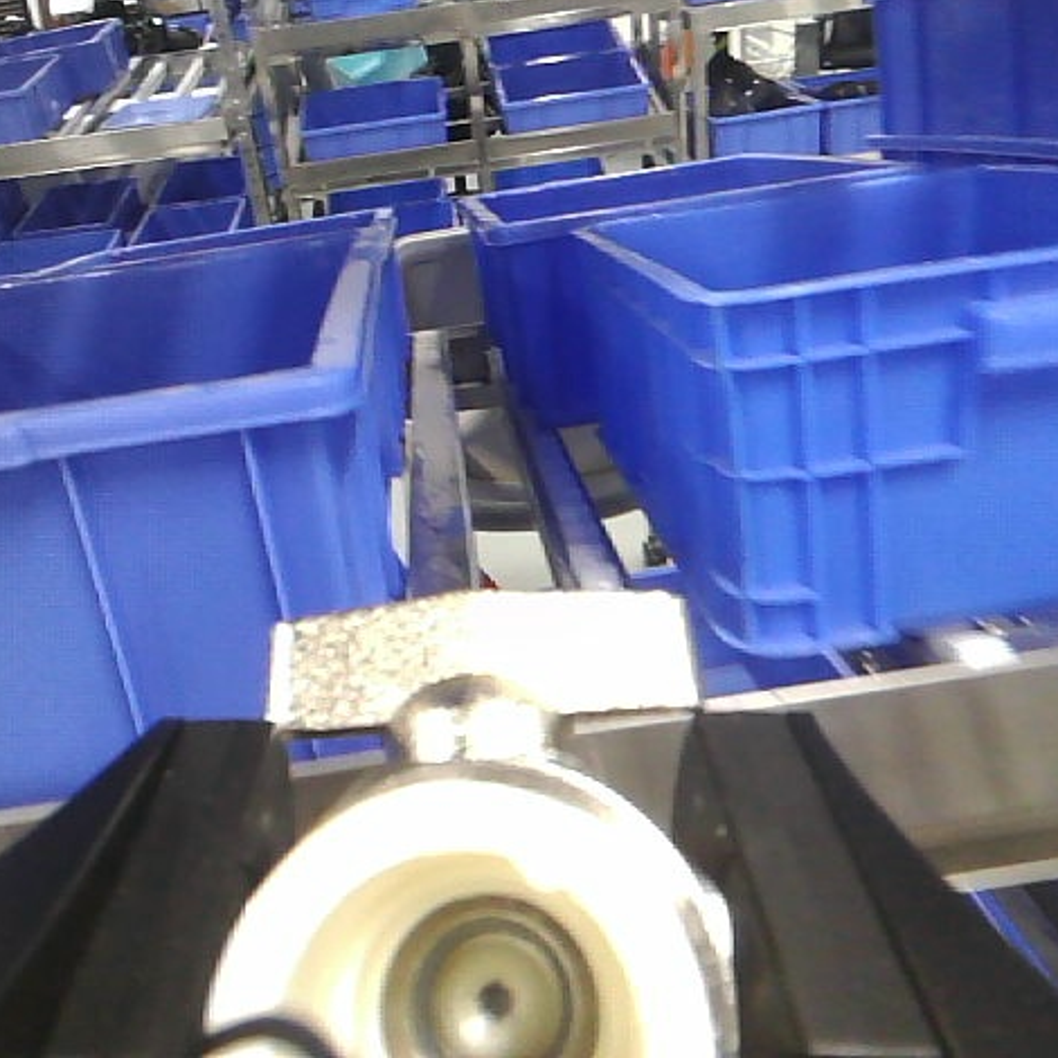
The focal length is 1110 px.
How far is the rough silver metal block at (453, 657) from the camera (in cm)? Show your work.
Physical size ≈ 4.1 cm
Edges: (270, 670), (690, 642)
Size in pixels = √((690 − 270)² + (670 − 642)²) = 421 px
Distance from the camera = focal length × physical size / size in pixels = 1110 × 4.1 / 421 = 10.8 cm
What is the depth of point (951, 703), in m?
0.491
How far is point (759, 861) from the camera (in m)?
0.088
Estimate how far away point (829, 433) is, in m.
0.447
